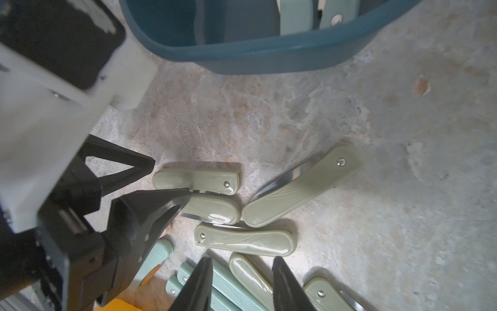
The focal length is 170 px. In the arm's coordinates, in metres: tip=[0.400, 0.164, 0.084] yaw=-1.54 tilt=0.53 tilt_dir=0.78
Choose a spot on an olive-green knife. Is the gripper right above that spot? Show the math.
Olive-green knife: at (318, 175)
Where the gripper would land: (268, 221)
Offset right in the image: about 0.038 m
Offset up in the image: about 0.039 m
Image right, in the arm's axes = (cos(yaw), sin(yaw)) = (cos(-1.54), sin(-1.54)) = (0.031, -1.000)
Image up, in the arm's axes = (-sin(yaw), cos(yaw)) = (1.000, 0.031)
Move = offset right * image right + offset up * image up = 0.038 * (0.031, -1.000) + 0.039 * (1.000, 0.031) = (0.040, -0.037) m
Target = tip + move = (0.400, 0.164) + (0.040, -0.037) = (0.440, 0.127) m
Length of the move = sqrt(0.040^2 + (-0.037)^2) = 0.054 m
Lined up (within 0.02 m)? 0.054 >= 0.02, so no
